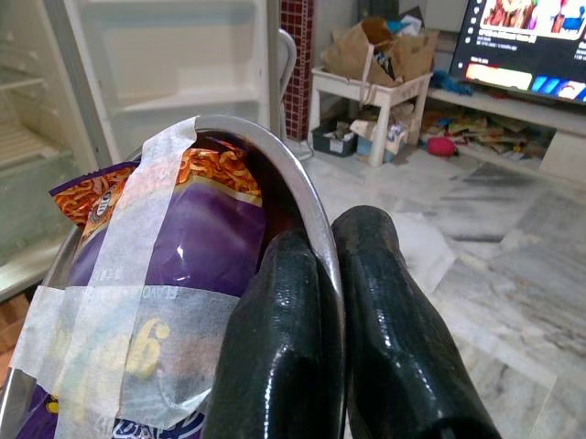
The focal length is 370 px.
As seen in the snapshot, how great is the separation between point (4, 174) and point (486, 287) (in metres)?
1.33

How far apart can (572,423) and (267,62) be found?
1082 mm

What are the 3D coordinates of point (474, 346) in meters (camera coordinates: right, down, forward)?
(0.502, 0.356, 0.992)

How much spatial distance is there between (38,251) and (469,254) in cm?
130.2

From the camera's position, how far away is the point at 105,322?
0.347 ft

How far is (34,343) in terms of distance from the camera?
14.0 cm

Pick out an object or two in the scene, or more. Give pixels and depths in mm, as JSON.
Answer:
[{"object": "snack packet", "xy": [197, 238], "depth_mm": 108}, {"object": "steel bowl", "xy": [307, 197], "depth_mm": 95}]

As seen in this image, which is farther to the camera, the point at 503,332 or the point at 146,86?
the point at 503,332

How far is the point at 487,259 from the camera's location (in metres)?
1.25

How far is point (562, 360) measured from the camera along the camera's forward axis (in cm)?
96.4

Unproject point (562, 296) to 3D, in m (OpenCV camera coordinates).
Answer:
(0.847, 0.253, 1.128)

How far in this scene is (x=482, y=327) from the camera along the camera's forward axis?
103.4 cm

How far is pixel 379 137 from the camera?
1.69 metres

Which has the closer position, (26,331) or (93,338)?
(93,338)

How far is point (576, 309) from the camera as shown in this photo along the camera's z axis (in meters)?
1.09

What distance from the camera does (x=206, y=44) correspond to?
0.77 metres

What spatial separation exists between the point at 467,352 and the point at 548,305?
0.35 meters

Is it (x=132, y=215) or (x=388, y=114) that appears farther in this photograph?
(x=388, y=114)
